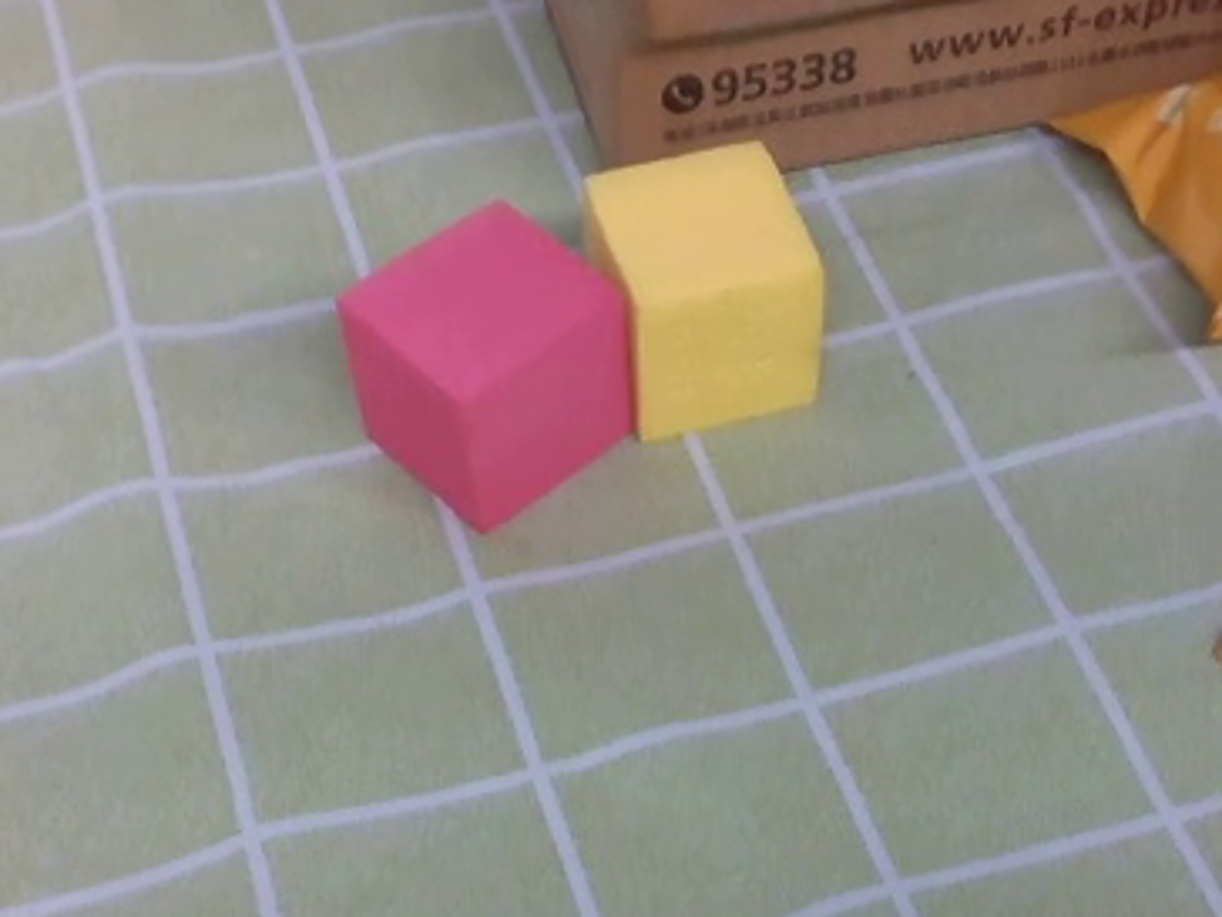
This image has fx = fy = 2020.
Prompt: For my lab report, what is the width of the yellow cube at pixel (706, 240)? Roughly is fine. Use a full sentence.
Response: Side to side, the width of the yellow cube at pixel (706, 240) is about 4 cm.

